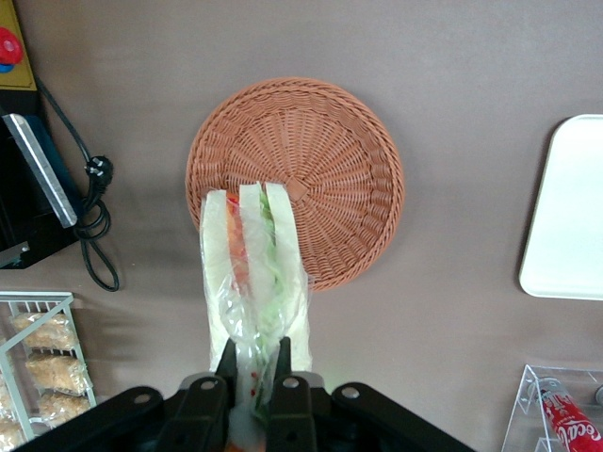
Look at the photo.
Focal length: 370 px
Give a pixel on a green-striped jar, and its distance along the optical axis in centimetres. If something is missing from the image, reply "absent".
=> absent
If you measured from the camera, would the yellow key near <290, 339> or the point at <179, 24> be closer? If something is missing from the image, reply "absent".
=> absent
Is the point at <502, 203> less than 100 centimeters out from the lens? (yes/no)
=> Yes.
